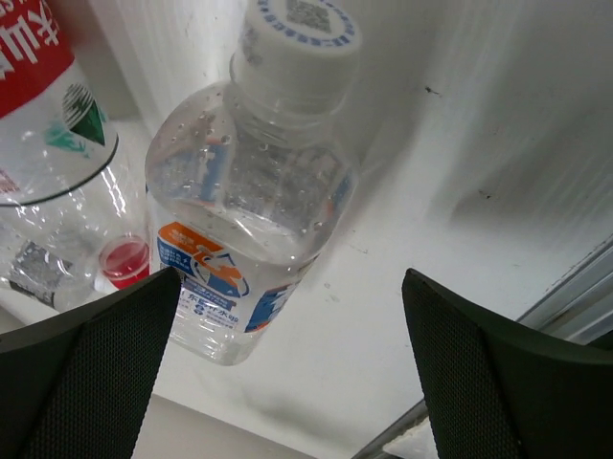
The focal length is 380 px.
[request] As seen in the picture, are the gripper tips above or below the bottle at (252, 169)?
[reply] Below
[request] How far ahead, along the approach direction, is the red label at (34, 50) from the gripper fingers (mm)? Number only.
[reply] 50
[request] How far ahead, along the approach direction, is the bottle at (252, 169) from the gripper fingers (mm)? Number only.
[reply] 8
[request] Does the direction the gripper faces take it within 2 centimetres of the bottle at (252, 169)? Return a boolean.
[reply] False
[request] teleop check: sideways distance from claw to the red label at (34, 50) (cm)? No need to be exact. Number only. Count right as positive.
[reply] -9
